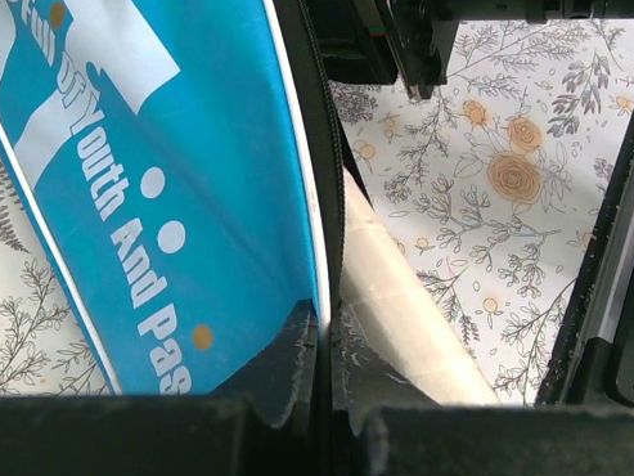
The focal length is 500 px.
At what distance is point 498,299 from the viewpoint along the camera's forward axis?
299mm

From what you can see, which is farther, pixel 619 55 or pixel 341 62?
pixel 619 55

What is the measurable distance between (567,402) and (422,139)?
18.6 centimetres

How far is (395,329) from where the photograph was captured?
0.147 m

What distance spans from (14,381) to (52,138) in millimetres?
115

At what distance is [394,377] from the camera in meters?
0.088

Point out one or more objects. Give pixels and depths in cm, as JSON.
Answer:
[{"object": "white racket handle", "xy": [412, 323], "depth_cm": 14.8}]

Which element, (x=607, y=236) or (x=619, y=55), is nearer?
(x=607, y=236)

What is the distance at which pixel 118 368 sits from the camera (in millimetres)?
207

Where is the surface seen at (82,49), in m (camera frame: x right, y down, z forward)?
(-0.095, -0.076, 0.206)

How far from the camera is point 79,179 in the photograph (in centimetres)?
21.8

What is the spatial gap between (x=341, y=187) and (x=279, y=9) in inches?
2.24

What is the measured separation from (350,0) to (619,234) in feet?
0.884

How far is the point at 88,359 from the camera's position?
0.803ft

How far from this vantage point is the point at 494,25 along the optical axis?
1.312 feet

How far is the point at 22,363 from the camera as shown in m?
0.239

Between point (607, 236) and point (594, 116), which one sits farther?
point (594, 116)

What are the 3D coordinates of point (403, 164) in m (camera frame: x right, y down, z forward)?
(0.056, -0.048, 0.327)
